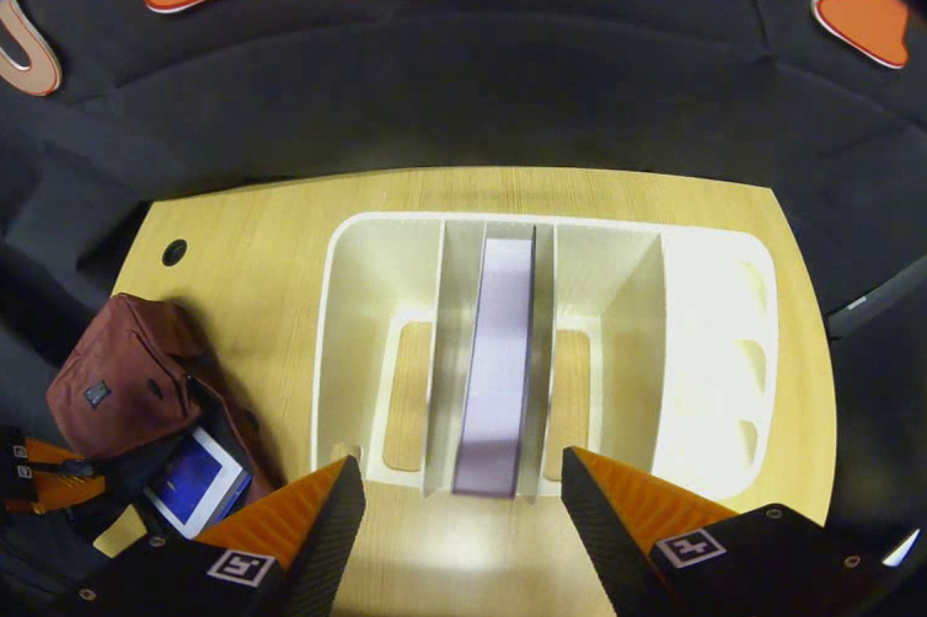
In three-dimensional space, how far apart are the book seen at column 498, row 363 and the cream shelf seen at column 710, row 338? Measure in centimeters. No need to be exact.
Straight line: 17 cm.
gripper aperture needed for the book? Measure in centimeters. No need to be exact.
Maybe 3 cm.
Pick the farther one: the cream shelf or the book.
The cream shelf is the more distant one.
